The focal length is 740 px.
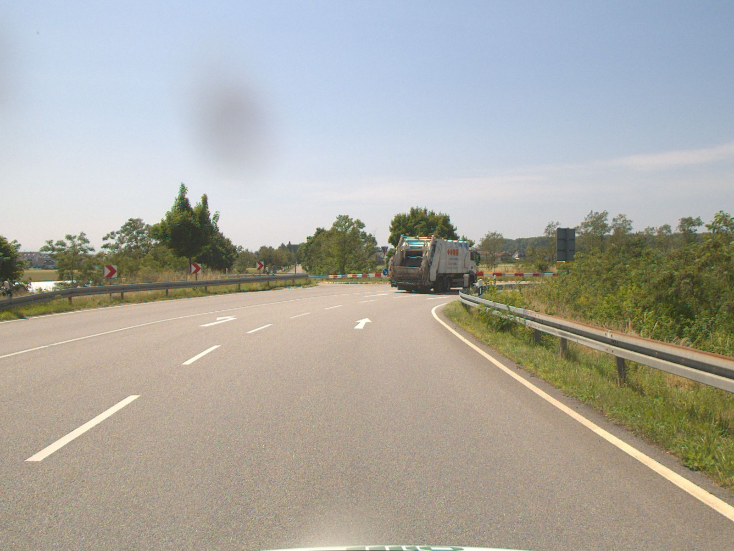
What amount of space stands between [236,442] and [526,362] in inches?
276

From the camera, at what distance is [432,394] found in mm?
9445

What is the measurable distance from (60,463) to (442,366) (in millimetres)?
7278

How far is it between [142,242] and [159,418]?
246 feet

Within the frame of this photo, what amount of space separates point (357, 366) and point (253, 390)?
2706 mm

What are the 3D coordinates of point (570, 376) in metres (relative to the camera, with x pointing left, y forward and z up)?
(-2.83, 10.29, -1.33)

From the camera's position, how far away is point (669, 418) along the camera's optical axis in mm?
7342

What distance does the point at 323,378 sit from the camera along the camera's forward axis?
1049cm

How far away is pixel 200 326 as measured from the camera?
19827 millimetres

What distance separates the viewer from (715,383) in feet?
23.2

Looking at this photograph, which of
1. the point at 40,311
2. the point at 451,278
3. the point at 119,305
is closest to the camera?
the point at 40,311

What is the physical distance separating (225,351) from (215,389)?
166 inches

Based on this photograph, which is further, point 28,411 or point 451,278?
point 451,278

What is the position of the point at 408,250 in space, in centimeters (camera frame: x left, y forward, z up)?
(-276, 4888, 157)

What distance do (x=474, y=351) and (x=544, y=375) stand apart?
352cm

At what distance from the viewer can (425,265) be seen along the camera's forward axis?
47.3m

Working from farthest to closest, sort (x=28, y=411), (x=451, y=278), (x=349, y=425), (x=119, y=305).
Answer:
1. (x=451, y=278)
2. (x=119, y=305)
3. (x=28, y=411)
4. (x=349, y=425)

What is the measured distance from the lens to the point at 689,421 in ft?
23.5

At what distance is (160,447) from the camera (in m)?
6.37

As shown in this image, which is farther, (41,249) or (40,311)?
(41,249)

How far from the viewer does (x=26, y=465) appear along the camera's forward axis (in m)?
5.78

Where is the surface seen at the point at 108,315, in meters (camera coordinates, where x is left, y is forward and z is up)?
(8.34, 23.90, -1.22)
